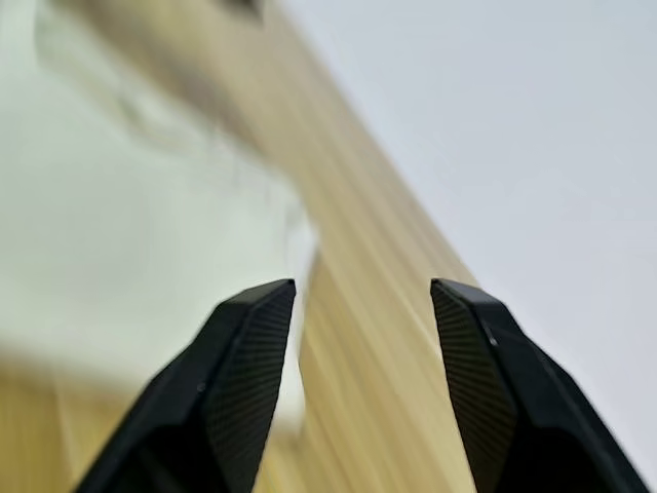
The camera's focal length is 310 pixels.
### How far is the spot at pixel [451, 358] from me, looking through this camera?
3.2 in

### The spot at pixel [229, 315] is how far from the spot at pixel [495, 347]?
2.2 in

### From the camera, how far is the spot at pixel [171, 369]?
2.4 in

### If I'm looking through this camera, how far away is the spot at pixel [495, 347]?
2.5 in

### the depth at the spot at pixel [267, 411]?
3.2 in

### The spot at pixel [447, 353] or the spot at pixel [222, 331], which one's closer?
The spot at pixel [222, 331]

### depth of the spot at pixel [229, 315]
2.7 in

